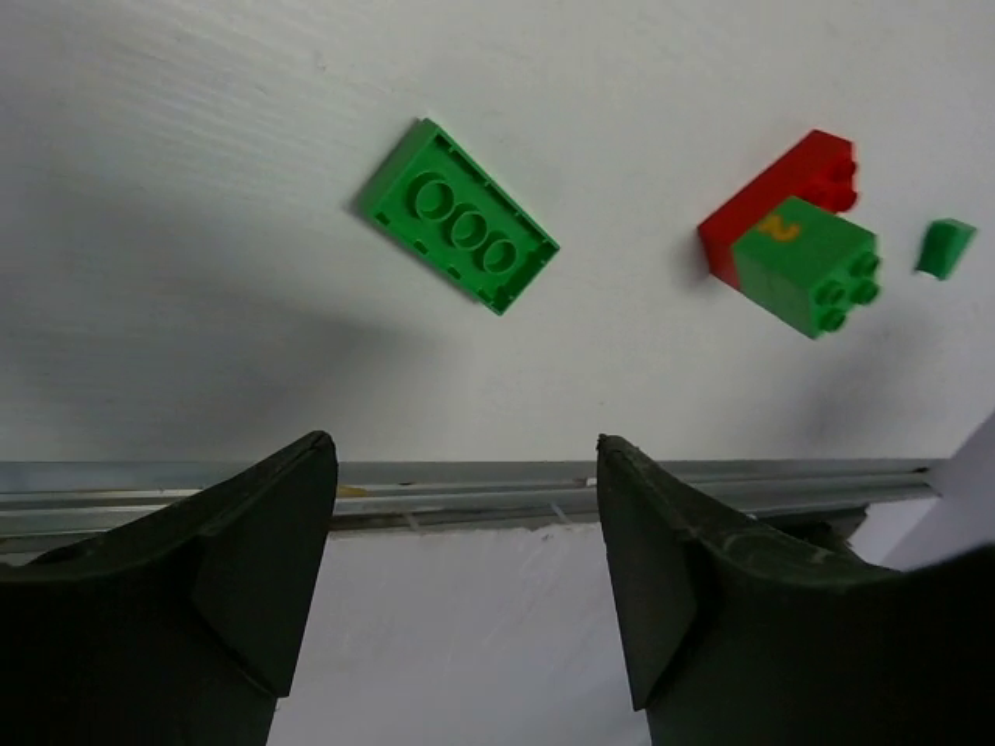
<question>The red lego closer than 80 mm to the fingertips?</question>
<answer>No.</answer>
<question>Is the green brick @ 429,198 inside 200 mm of the manipulator's finger tips?</question>
<answer>Yes.</answer>
